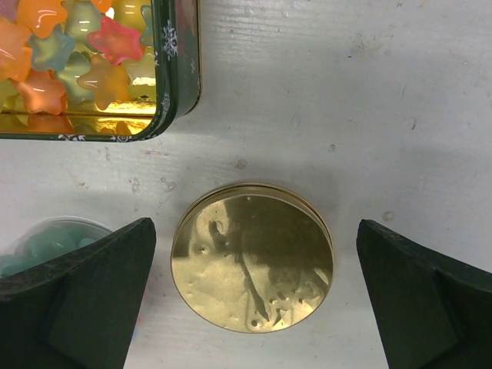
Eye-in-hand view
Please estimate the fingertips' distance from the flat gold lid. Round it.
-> 0.02 meters
